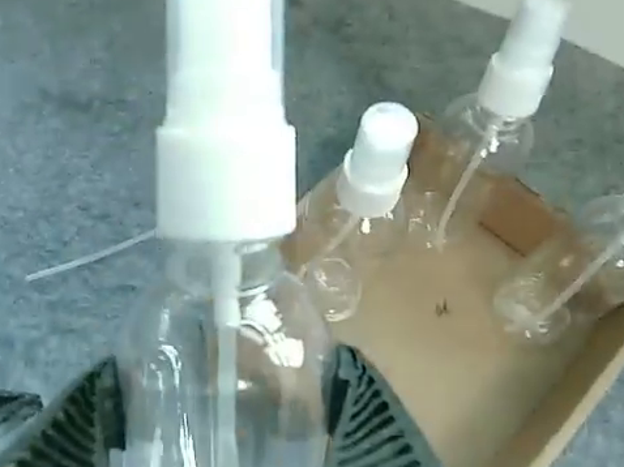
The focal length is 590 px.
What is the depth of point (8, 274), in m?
0.317
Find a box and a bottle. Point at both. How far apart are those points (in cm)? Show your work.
Box: pixel (496, 402), depth ≈ 28.5 cm
Bottle: pixel (584, 271), depth ≈ 27.6 cm
Gap across the image ≈ 7.3 cm
Depth gap = 28.5 - 27.6 = 0.9 cm
Straight-line distance = √(gap across the image² + depth gap²) = √(7.3² + 0.9²) = 7.4 cm
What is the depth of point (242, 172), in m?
0.091
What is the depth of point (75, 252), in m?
0.322
